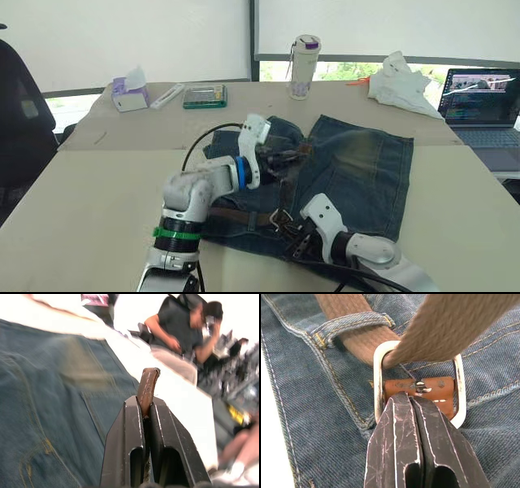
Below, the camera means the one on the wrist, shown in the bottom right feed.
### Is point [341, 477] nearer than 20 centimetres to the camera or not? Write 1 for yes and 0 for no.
1

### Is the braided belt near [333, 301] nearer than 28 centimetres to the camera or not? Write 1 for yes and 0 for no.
1

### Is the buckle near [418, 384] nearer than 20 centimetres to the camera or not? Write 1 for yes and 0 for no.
1

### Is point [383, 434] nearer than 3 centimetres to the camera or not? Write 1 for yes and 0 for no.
0

